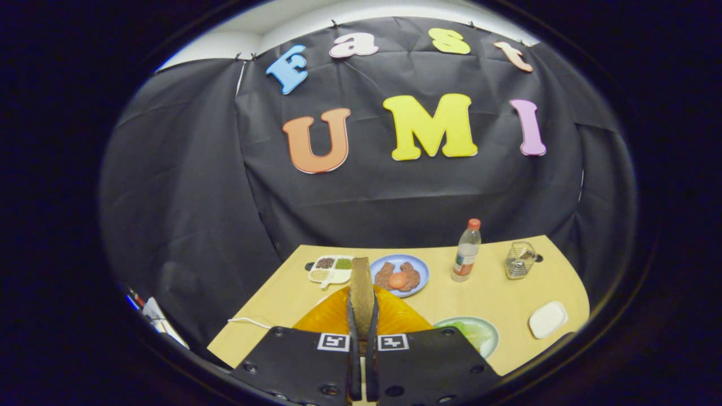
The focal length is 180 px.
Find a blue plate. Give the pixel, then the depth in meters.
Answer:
(420, 269), 0.548 meters

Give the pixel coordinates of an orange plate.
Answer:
[330,317]

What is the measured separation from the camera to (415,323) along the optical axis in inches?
3.07

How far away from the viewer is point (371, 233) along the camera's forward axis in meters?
0.847

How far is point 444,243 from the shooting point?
0.799 metres

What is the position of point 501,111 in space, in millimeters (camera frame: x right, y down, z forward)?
(588, -476, 507)

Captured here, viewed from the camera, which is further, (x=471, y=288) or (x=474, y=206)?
(x=474, y=206)

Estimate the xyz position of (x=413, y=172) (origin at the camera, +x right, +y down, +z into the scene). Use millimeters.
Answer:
(195, -161, 732)

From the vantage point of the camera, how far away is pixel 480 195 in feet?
2.235

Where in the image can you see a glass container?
(519, 260)

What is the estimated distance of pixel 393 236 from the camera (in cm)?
83.5

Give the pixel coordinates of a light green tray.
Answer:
[489, 326]

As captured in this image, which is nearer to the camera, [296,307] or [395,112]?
[296,307]

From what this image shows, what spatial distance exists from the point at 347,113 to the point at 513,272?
0.935 metres

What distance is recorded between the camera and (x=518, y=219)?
67.5 centimetres

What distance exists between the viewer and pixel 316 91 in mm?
649

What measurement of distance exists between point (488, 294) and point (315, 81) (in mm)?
1165

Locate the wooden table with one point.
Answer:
(491, 292)

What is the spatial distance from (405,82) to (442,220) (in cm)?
71.8

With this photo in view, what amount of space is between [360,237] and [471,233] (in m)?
0.552

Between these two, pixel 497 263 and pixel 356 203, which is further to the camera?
pixel 356 203

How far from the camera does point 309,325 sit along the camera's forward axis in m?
0.075

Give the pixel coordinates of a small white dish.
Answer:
(547,319)
